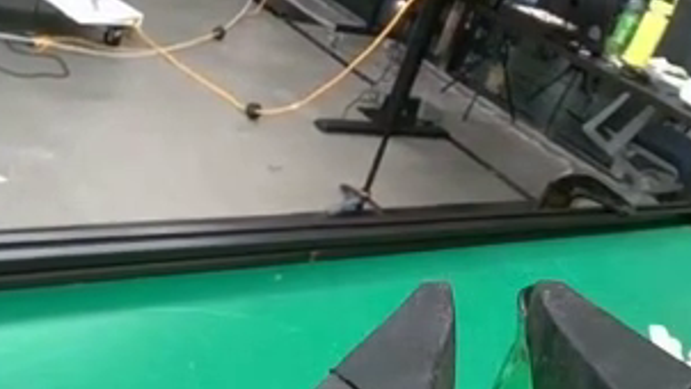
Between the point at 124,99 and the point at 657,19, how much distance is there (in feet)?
5.624

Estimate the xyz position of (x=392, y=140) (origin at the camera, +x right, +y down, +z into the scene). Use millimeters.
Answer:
(198, -220, 3038)

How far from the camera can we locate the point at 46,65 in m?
2.538

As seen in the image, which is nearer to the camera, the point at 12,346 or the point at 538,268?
the point at 12,346

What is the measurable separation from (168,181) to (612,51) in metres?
1.378

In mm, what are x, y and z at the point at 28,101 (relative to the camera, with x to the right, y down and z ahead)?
(-937, -276, 2284)

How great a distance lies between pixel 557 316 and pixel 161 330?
0.283 m

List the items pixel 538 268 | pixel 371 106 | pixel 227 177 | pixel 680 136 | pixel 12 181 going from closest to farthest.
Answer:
pixel 538 268 → pixel 12 181 → pixel 227 177 → pixel 680 136 → pixel 371 106

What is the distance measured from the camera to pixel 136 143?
2264 mm

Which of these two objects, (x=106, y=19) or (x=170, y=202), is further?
(x=106, y=19)

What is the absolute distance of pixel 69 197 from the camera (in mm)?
1897

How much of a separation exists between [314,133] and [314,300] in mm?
2391

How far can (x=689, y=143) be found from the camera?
2.670 meters

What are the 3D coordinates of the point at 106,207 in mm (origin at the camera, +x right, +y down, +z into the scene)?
(-596, 32, 1916)

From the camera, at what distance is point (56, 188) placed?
1920 millimetres

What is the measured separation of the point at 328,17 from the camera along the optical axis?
4.036m

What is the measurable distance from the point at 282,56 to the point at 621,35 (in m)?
1.674

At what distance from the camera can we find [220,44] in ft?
10.798

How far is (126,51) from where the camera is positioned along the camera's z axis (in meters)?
2.906

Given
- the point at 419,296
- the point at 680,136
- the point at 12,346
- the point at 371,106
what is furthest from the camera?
the point at 371,106

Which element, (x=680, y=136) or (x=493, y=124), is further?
(x=493, y=124)

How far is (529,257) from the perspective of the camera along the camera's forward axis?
0.546 meters

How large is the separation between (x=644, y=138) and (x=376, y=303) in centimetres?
272.5
